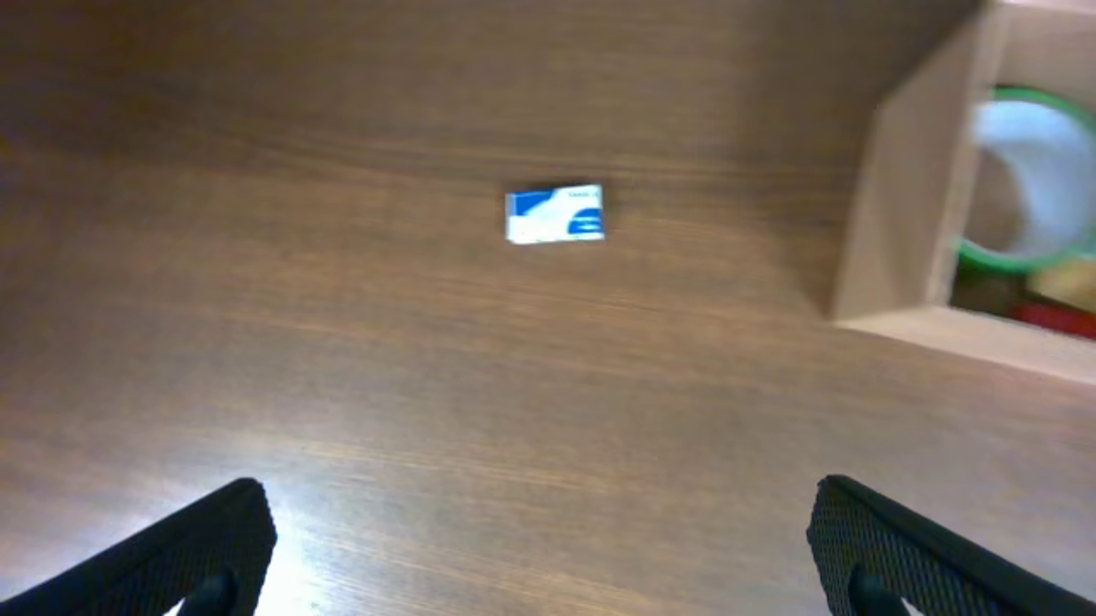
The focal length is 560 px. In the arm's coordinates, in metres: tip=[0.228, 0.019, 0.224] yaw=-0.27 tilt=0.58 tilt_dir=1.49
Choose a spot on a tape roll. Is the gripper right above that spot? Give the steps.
Tape roll: pixel (1033, 207)
Going straight down, the gripper lands at: (597, 412)
Gap right in the image ≈ 0.239 m
Gap up in the image ≈ 0.114 m
Image right, in the arm's axes = (cos(yaw), sin(yaw)) = (cos(-0.27), sin(-0.27)) = (0.964, -0.267)
Image up, in the arm's axes = (-sin(yaw), cos(yaw)) = (0.267, 0.964)
Move = gap right × image right + gap up × image up = 0.239 × (0.964, -0.267) + 0.114 × (0.267, 0.964) = (0.261, 0.046) m
Target = tip + move = (0.228, 0.019) + (0.261, 0.046) = (0.489, 0.065) m
Distance to move = √(0.261² + 0.046²) = 0.265 m
Lined up (within 0.02 m)? 0.265 ≥ 0.02, so no
